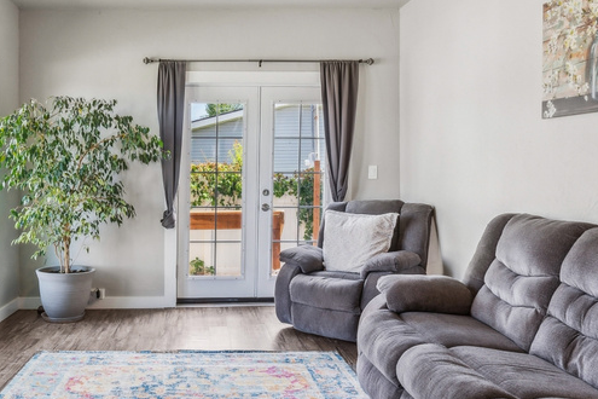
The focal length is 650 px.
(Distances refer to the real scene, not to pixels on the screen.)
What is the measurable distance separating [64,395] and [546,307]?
234cm

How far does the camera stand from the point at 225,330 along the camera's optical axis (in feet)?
15.8

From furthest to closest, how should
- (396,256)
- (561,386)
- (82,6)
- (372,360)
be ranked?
1. (82,6)
2. (396,256)
3. (372,360)
4. (561,386)

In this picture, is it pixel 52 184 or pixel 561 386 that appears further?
pixel 52 184

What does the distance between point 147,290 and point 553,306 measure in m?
3.64

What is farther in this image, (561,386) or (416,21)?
(416,21)

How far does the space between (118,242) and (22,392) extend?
7.48 feet

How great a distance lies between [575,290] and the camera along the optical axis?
8.95ft

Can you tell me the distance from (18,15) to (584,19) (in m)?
4.39

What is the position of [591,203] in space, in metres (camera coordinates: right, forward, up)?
(1.34, 3.09, -0.02)

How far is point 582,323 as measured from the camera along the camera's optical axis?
2.58 metres

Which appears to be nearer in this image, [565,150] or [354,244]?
[565,150]

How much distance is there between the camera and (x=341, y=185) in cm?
556

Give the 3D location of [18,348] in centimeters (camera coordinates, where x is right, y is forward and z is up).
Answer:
(-183, 414, -97)

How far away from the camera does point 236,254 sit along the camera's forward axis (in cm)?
577

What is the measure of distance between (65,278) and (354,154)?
8.55 feet

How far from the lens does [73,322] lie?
498cm

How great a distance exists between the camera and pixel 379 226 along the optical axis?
4.93 metres

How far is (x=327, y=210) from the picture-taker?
539 centimetres

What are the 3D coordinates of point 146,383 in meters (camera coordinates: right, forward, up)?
(-0.83, 3.49, -1.00)

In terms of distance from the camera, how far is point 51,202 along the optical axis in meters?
4.93

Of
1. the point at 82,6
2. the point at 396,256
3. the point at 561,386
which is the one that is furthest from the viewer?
the point at 82,6

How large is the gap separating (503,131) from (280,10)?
2461 mm
